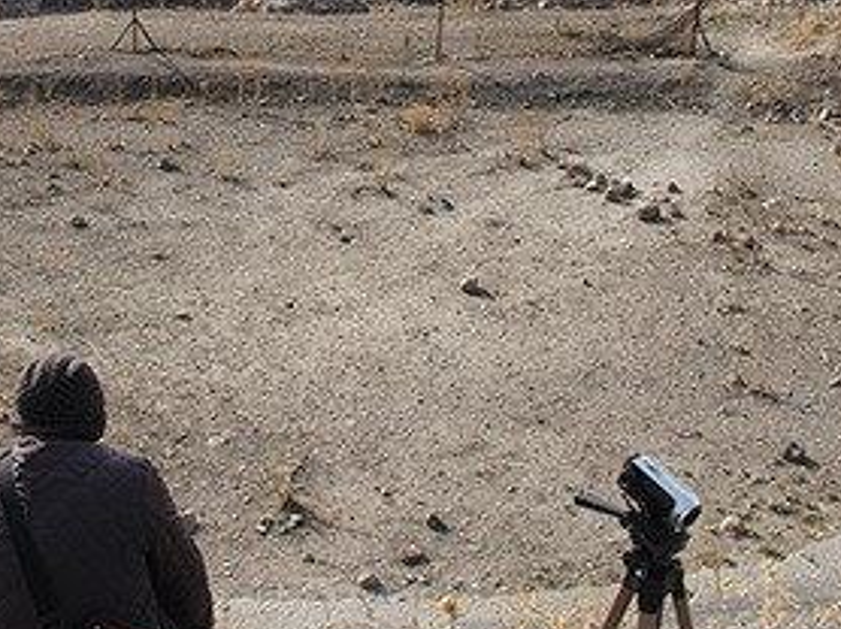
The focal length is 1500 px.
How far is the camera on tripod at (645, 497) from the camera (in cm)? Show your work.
Endpoints: (575, 494), (677, 553)
Real size ≈ 30.6 cm
Apparent size = √((677 - 575)² + (553 - 494)²) = 118 px
Depth = focal length · real size / apparent size = 1500 · 30.6 / 118 = 389.0 cm
